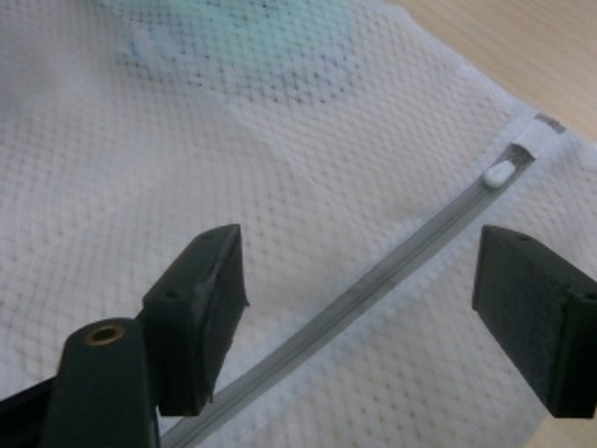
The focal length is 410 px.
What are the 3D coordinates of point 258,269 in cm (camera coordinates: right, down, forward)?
(-1.8, 2.1, 18.9)

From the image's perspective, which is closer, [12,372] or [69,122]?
[12,372]

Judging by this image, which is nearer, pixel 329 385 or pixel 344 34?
pixel 329 385

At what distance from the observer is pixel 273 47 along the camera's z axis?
251mm

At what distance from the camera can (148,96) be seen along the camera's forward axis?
242mm

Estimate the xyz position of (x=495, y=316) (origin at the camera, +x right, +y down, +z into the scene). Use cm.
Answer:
(4.6, 2.2, 9.2)

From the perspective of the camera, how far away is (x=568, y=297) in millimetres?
68

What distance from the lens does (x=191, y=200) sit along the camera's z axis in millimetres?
208

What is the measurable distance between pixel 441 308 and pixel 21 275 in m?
0.190

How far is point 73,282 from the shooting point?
18.7cm

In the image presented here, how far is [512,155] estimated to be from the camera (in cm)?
22.2

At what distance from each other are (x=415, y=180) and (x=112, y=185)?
157 millimetres

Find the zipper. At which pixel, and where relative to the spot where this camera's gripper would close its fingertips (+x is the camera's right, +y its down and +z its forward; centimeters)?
(366, 288), offset (1.6, 2.3, 7.3)

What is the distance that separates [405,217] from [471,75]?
0.120 m

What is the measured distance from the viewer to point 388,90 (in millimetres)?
243

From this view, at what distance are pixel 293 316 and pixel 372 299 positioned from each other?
0.118 ft

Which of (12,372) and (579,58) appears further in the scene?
(579,58)

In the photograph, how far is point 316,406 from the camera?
161 millimetres
